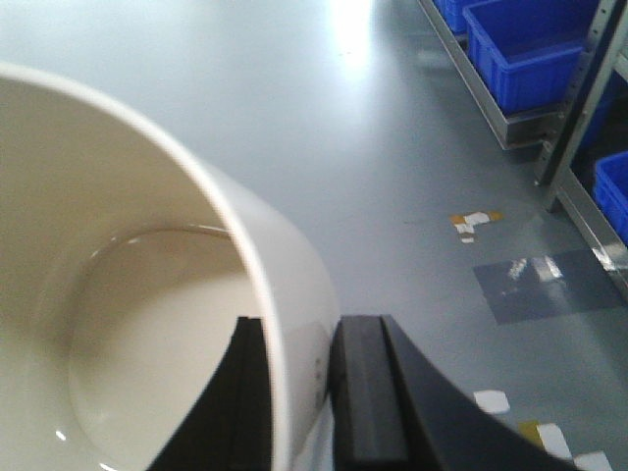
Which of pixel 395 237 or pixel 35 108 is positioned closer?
pixel 35 108

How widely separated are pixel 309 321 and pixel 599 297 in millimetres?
1273

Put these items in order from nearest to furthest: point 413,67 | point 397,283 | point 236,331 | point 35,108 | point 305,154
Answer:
1. point 236,331
2. point 35,108
3. point 397,283
4. point 305,154
5. point 413,67

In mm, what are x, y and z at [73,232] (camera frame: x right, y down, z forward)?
(-89, 4, 181)

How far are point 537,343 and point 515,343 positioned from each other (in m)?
0.047

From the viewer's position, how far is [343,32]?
6.750 ft

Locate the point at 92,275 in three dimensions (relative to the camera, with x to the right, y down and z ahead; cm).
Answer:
(-8.6, 2.1, 18.9)

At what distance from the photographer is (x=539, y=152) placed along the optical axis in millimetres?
1497

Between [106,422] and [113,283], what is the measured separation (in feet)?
0.165

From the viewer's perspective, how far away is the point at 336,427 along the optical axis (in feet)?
0.296

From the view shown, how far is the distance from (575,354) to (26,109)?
1.207 m

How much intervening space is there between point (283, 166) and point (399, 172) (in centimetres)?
37.0

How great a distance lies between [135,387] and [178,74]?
6.430 feet

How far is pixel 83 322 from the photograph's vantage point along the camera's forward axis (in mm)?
186

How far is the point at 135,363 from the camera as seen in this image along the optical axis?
18.2cm

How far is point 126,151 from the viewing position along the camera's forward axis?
0.142 meters

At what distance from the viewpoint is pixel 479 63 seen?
141.4cm

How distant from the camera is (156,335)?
183mm

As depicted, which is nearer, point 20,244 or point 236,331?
point 236,331

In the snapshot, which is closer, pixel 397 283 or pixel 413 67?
pixel 397 283

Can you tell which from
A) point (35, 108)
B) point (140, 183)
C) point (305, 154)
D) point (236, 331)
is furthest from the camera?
point (305, 154)

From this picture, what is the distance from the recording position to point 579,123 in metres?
1.167

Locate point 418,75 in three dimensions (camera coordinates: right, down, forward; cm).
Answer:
(38.1, -53.9, 181.7)
